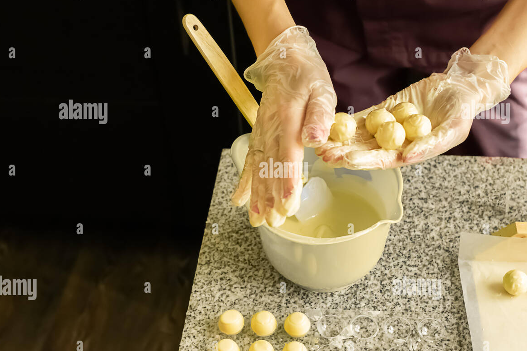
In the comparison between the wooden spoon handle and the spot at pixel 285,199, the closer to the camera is the spot at pixel 285,199.
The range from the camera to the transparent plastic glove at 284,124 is 71.5 centimeters.
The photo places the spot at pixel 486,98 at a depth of 80.7 centimeters.
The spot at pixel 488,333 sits 70.4 centimeters from the camera.
